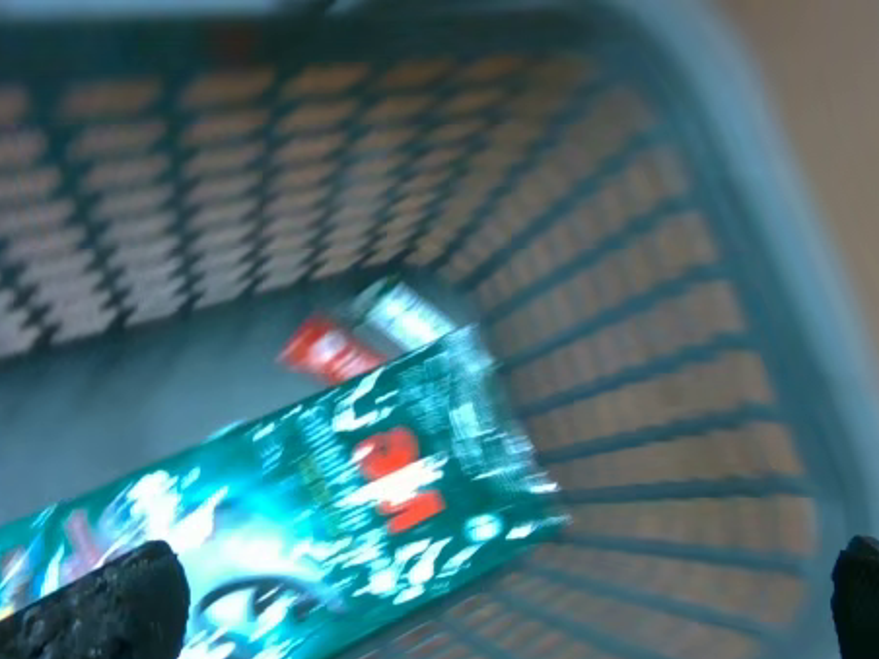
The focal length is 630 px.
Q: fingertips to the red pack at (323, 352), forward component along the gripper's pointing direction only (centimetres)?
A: Approximately 29.6 centimetres.
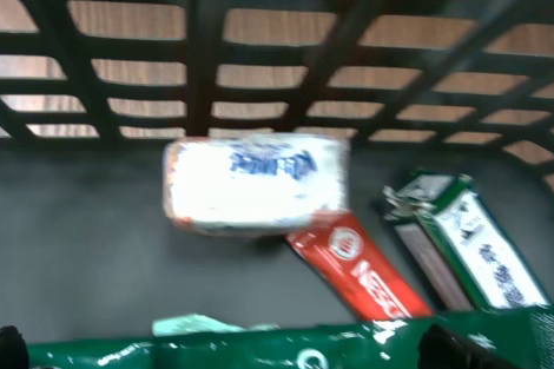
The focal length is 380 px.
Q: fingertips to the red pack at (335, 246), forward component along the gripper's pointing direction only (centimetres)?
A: Approximately 8.5 centimetres.
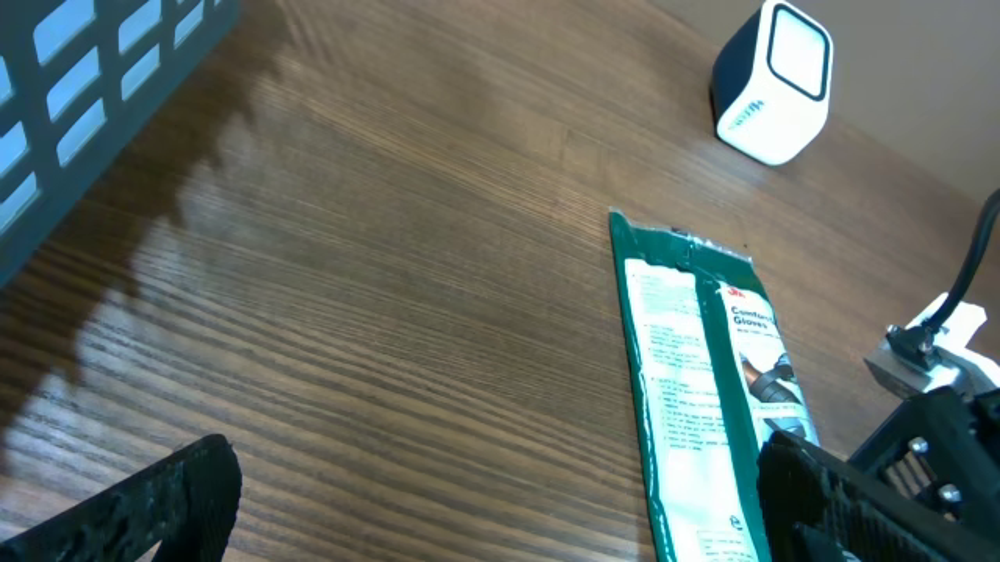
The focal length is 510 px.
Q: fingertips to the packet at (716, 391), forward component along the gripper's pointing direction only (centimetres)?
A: Approximately 17.7 centimetres.
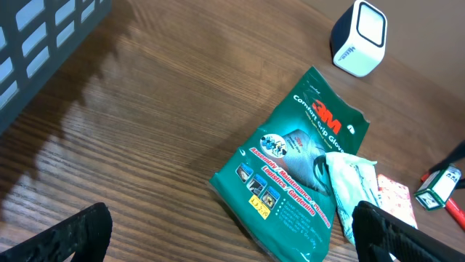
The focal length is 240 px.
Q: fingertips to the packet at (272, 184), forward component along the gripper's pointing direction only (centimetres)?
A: Approximately 11.5 centimetres.
